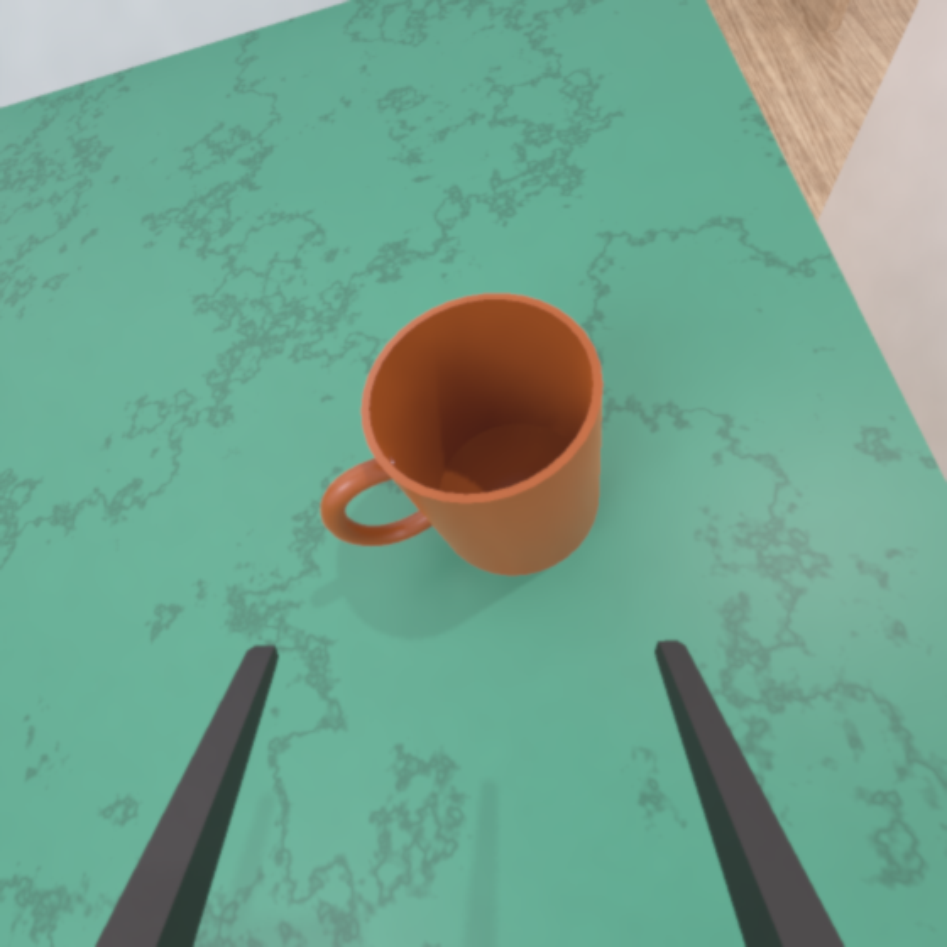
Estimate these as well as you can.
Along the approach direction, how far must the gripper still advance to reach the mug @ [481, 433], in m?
0.176 metres

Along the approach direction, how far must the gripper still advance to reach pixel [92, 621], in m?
0.124 metres

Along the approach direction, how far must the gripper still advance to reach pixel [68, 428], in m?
0.245 metres

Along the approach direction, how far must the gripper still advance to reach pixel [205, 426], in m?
0.223 metres

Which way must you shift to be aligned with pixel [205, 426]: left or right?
left

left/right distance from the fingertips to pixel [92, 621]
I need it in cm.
21.1 centimetres to the left

